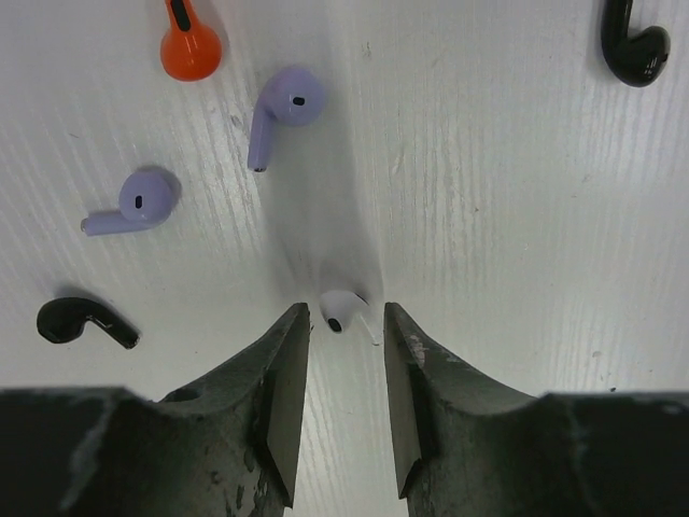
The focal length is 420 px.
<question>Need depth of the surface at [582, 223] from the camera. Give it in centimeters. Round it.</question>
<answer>15 centimeters</answer>
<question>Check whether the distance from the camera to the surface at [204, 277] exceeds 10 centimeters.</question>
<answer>yes</answer>
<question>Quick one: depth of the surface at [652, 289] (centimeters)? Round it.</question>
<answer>16 centimeters</answer>
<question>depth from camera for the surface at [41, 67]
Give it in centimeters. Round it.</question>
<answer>12 centimeters</answer>
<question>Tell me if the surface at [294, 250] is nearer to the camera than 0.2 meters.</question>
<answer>yes</answer>
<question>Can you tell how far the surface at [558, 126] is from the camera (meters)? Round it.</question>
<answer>0.13 meters</answer>
